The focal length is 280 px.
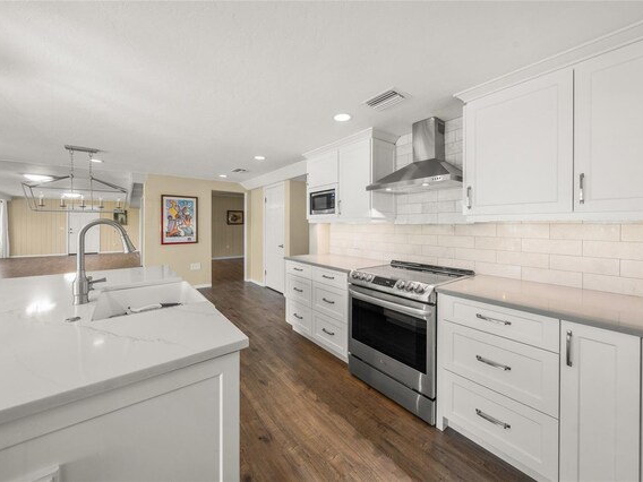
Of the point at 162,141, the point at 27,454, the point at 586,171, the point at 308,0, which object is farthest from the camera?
the point at 162,141

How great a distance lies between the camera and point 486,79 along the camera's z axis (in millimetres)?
1810

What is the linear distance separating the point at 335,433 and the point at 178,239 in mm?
4957

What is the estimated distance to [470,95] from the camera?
6.41 feet

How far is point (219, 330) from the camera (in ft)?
3.44

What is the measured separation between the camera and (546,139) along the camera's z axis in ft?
5.43

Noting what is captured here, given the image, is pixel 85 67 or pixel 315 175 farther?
pixel 315 175

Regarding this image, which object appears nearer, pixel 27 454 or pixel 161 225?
pixel 27 454

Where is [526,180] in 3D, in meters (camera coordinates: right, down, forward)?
(1.26, -0.37, 1.74)

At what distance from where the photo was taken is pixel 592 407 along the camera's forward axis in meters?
1.28

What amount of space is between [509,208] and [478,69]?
34.5 inches

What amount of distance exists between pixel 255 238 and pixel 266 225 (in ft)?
2.22

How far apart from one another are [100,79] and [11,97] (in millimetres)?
915

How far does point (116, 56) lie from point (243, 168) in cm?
307

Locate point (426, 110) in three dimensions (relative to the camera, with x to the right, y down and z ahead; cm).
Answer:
(85, -106, 230)

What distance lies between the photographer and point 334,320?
2.78 meters

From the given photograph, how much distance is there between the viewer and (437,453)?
1.66 meters

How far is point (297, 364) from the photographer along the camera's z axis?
8.85 ft

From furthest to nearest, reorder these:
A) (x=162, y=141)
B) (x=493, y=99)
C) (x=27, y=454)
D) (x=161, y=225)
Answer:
(x=161, y=225)
(x=162, y=141)
(x=493, y=99)
(x=27, y=454)

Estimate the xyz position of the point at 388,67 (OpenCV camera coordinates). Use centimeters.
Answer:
(40, -105, 170)

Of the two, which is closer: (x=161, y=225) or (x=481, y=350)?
(x=481, y=350)

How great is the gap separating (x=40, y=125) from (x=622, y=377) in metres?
4.53

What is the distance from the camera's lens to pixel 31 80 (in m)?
1.86
